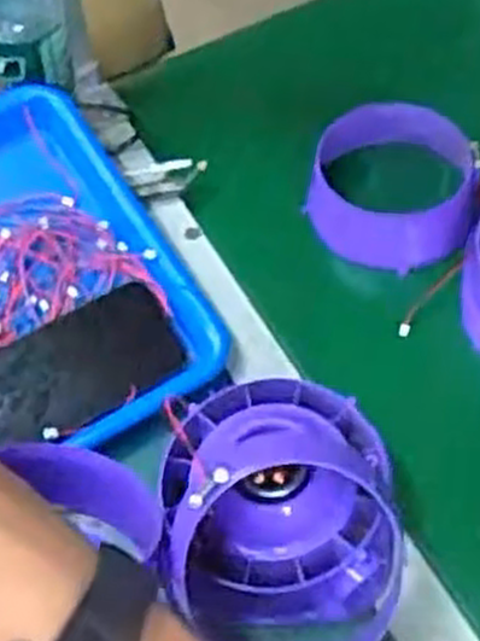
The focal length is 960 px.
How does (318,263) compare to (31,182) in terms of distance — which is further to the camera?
(318,263)

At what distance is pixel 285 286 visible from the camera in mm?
969

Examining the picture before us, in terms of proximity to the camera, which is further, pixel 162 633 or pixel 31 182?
pixel 31 182

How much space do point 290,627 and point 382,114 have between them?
38.2cm

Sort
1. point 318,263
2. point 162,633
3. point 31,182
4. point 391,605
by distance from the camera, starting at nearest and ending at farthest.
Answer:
point 162,633 < point 391,605 < point 31,182 < point 318,263

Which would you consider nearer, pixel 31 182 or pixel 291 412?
pixel 291 412

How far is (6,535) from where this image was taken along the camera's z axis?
318 mm

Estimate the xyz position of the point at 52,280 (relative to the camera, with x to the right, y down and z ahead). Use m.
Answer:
(-0.123, -0.027, 0.648)

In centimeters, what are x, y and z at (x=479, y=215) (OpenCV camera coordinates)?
(16.8, -7.4, 65.6)

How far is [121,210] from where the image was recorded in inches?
26.27

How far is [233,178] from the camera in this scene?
37.34 inches

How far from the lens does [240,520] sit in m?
0.523

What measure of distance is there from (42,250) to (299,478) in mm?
253

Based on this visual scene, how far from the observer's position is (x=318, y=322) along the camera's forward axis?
0.956 metres

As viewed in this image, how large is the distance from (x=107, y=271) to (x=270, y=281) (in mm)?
334

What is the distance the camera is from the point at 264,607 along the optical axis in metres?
0.550

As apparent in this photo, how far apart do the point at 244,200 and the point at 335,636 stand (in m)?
0.509

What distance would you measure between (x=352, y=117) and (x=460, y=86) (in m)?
0.170

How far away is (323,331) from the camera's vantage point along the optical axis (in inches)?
37.42

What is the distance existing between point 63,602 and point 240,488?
0.210 meters

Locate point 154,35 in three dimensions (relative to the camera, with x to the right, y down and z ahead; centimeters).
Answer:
(-9.8, -33.1, 111.2)

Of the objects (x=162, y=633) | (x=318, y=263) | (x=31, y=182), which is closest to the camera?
(x=162, y=633)

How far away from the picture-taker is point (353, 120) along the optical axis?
0.731 metres
